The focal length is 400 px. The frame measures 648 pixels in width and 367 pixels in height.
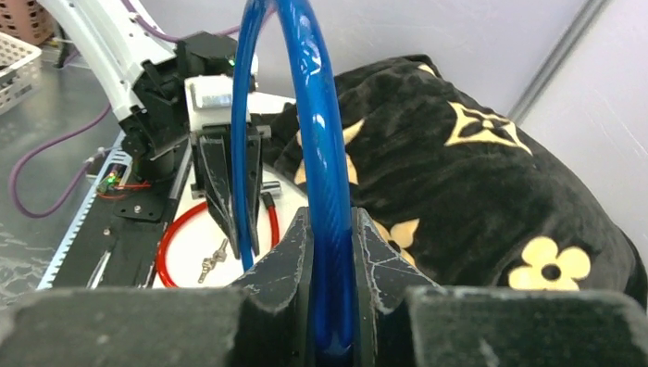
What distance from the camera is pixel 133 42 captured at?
479mm

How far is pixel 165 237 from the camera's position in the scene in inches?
24.04

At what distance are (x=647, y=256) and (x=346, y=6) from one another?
27.03 inches

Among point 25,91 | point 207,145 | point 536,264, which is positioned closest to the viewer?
point 207,145

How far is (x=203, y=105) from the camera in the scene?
0.37 m

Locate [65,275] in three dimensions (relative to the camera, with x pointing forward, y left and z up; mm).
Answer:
(543, 341, -121)

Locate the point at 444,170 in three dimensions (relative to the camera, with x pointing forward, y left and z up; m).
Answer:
(0.577, -0.177, 0.018)

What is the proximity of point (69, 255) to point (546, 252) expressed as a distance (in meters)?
0.64

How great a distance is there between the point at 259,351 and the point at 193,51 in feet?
1.43

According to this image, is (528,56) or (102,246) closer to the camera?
(102,246)

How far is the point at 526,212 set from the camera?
53.3 centimetres

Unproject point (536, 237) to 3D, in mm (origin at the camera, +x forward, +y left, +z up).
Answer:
(520, -282, -72)

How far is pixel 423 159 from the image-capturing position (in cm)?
59.4

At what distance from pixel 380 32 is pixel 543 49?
1.191 ft

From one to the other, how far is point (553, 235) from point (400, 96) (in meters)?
0.31

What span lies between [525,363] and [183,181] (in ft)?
2.33

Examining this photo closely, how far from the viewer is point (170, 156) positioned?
0.66 meters

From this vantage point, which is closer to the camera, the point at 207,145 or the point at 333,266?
the point at 333,266

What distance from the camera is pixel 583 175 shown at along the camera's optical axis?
2.487ft

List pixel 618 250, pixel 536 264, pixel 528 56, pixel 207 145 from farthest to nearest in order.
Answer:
pixel 528 56 → pixel 618 250 → pixel 536 264 → pixel 207 145

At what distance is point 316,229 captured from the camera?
0.374 feet

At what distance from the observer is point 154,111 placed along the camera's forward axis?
499 mm
